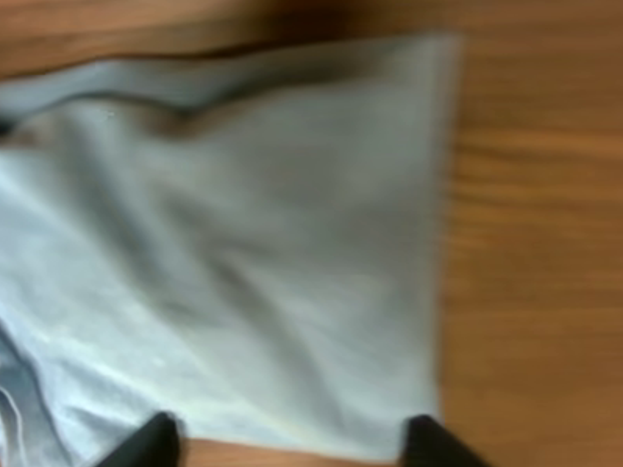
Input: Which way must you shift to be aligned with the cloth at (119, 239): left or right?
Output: left
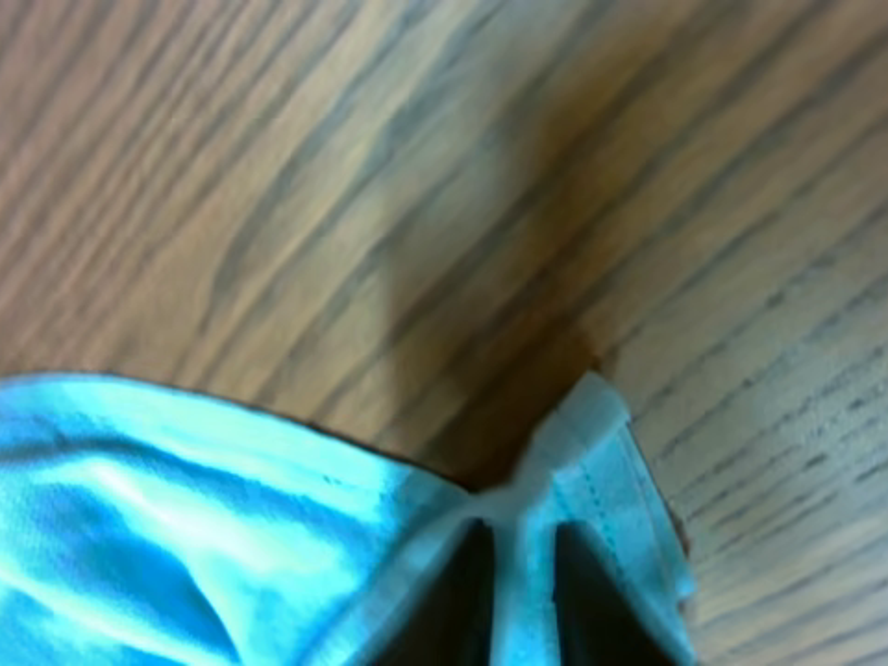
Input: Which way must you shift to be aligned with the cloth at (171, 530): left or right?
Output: left
